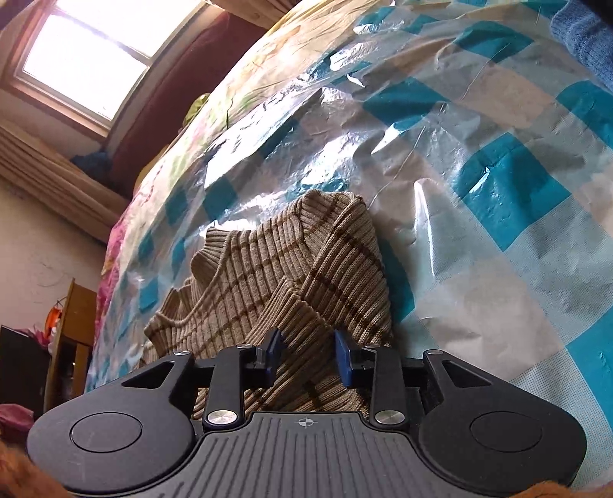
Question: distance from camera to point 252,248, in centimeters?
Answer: 23.4 centimeters

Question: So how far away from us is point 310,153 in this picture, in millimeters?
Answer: 254 millimeters

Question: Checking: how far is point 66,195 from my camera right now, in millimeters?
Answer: 1647 millimeters

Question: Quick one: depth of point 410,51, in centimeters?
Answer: 20.0 centimeters

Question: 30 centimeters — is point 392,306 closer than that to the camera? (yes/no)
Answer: yes

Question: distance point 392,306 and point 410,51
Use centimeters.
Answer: 23.3 centimeters

